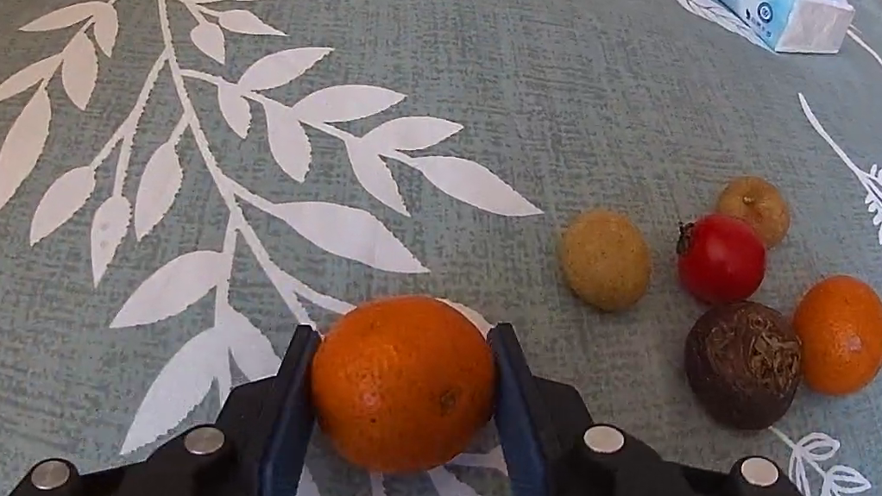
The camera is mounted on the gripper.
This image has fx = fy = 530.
> What's the spatial distance between the small orange near [841, 347] and the small brown fruit near [752, 210]?
A. 9.1 cm B. 3.4 cm C. 14.9 cm D. 5.6 cm
D
> What's the spatial distance between the red fruit near [722, 258] and the large orange near [401, 383]?
A. 10.4 cm B. 6.5 cm
A
> What's the spatial distance between the leaf-patterned cloth near [496, 49] and the dark wrinkled fruit near [744, 364]?
A. 15.3 cm B. 9.5 cm
A
> Could a parallel gripper set to 2 cm close around the large orange near [401, 383]?
A. Yes B. No
B
> Give me the range from the camera to the leaf-patterned cloth.
A. 21.2 cm B. 10.1 cm
A
> Camera-wise, the large orange near [401, 383] or the yellowish fruit near [606, 260], which is closer?
A. the large orange B. the yellowish fruit
A
